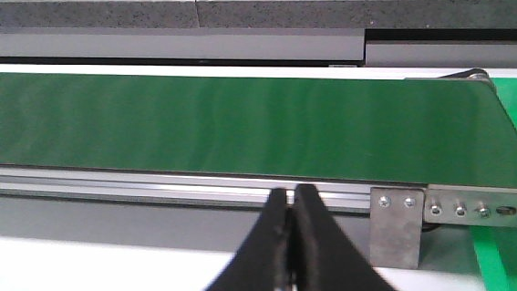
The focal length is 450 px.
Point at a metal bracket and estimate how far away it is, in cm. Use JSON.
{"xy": [396, 206], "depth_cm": 29.4}
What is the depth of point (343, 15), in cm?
57.5
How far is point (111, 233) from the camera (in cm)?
36.3
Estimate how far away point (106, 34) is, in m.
0.64
